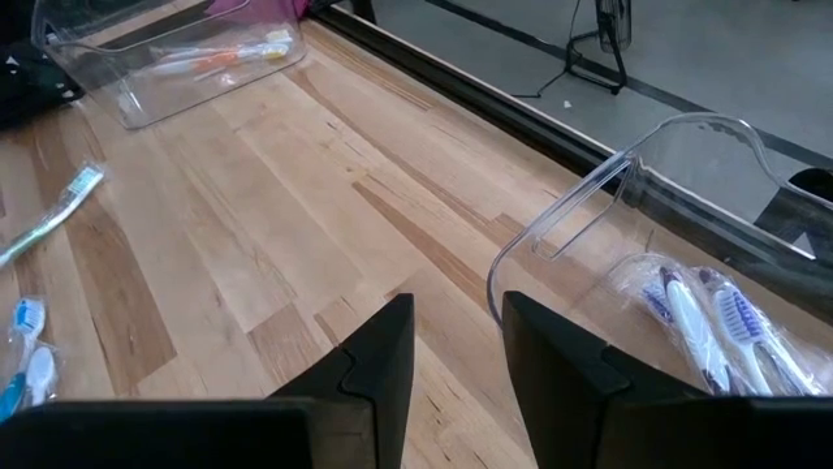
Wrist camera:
<question>is the gripper right of the toothbrush seen at (690, 319)</question>
<answer>nope</answer>
<question>How far ahead of the fingertips, along the approach axis, is the toothbrush seen at (690, 319), in centimetres?</question>
<answer>Estimated 9.8 centimetres.</answer>
<question>The toothbrush seen at (690, 319): does the gripper go up or down in its camera picture to point straight at it?</question>
<answer>Down, in the image.</answer>
